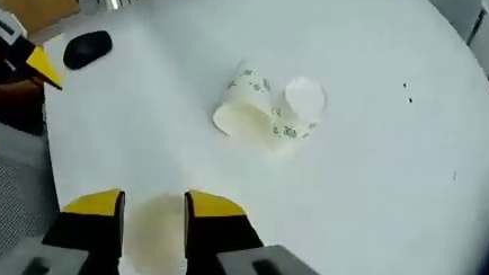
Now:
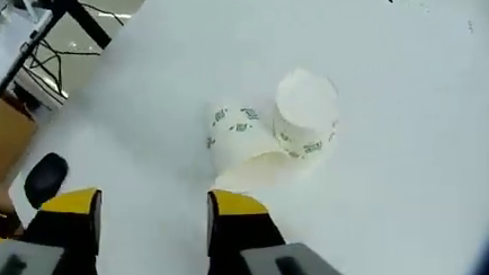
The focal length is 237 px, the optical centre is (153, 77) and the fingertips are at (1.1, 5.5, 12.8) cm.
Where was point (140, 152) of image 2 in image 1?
[175, 67]
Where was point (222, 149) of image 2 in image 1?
[236, 92]
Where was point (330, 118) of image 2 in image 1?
[311, 119]
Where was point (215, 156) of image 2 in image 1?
[229, 94]
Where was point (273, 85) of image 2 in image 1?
[290, 76]
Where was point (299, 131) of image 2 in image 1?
[288, 113]
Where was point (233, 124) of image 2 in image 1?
[252, 82]
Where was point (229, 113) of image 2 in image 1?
[254, 75]
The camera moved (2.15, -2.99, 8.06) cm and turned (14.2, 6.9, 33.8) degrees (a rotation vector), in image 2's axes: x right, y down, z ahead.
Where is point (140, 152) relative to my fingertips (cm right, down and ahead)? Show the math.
In image 1: (175, 67)
Lens distortion: too large to triangulate
Estimated depth ≈ 30.1 cm
Right of the camera ≈ -1.7 cm
Down from the camera ≈ 9.9 cm
From the fingertips = (right, down, depth) − fingertips = (-1.7, 9.9, 30.1) − (1.1, 5.5, 12.8) = (-2.8, 4.4, 17.3) cm
If I closed now, would that point be between the fingertips? no
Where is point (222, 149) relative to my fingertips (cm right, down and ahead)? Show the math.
In image 1: (236, 92)
Lens distortion: too large to triangulate
Estimated depth ≈ 18.8 cm
Right of the camera ≈ 5.9 cm
Down from the camera ≈ 6.1 cm
From the fingertips = (right, down, depth) − fingertips = (5.9, 6.1, 18.8) − (1.1, 5.5, 12.8) = (4.8, 0.6, 6.0) cm
If I closed now, would that point be between the fingertips? no
